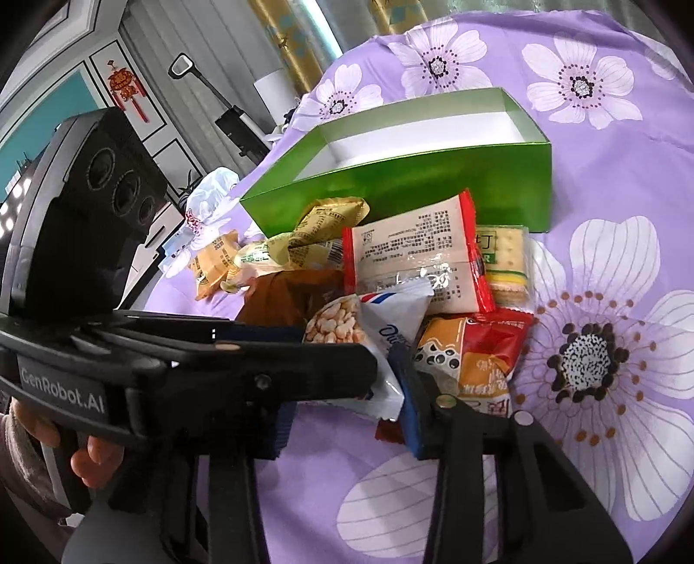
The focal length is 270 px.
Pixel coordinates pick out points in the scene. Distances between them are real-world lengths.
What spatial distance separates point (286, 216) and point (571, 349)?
242 mm

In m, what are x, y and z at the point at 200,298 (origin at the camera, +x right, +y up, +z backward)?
(-0.168, -0.017, -0.268)

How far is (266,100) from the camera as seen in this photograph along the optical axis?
38.64 inches

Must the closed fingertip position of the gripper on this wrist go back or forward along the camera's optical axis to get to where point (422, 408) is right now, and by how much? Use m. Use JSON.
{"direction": "back", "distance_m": 0.058}

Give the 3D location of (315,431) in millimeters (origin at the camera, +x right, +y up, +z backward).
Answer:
(-18, -82, -131)

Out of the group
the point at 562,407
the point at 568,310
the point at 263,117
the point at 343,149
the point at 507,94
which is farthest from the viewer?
the point at 263,117

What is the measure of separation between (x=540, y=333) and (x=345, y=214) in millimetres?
150

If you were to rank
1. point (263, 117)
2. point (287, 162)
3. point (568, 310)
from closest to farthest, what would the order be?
point (568, 310) < point (287, 162) < point (263, 117)

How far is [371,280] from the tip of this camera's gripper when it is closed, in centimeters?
5.0

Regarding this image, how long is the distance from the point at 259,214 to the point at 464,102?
278 millimetres

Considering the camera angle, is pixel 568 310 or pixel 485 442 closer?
pixel 485 442

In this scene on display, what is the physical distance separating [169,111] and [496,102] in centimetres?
256.7

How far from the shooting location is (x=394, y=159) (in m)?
0.159

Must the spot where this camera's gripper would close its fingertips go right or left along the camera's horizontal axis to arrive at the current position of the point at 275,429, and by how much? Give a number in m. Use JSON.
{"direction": "left", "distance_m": 0.022}

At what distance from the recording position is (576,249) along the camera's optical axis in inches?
5.24

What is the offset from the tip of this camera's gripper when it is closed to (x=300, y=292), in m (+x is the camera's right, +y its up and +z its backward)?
(-0.031, 0.031, -0.036)

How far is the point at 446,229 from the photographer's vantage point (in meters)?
0.147

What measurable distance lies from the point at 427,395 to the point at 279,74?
1.318 m

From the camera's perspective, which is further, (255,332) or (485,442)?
(255,332)

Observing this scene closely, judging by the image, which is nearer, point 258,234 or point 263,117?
point 258,234

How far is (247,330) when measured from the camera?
4.78 inches

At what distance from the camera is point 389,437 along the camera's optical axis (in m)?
0.107

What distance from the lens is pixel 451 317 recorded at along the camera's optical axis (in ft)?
0.427

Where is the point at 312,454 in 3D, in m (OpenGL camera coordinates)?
(-0.020, -0.093, -0.122)

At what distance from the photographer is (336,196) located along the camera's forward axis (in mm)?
201

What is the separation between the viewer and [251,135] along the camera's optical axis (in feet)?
3.967

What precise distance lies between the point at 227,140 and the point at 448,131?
6.203ft
